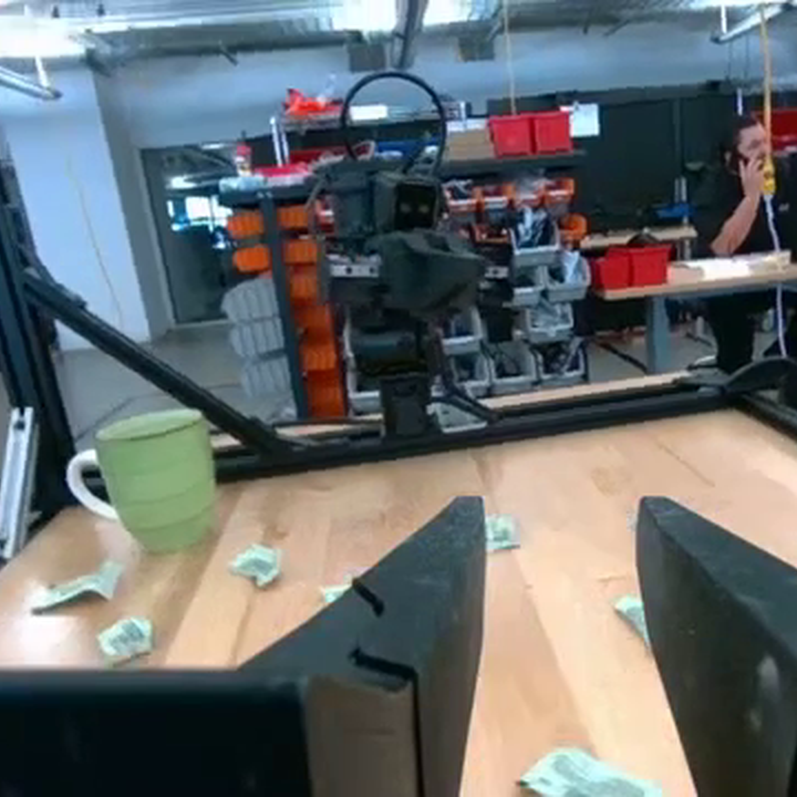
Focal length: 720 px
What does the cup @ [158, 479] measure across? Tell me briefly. The cup @ [158, 479] measures 0.12 meters across.
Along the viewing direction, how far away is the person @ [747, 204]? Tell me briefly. The depth of the person @ [747, 204] is 2.64 meters.
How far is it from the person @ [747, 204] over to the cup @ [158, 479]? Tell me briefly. The segment joining the person @ [747, 204] and the cup @ [158, 479] has a length of 2.53 meters.
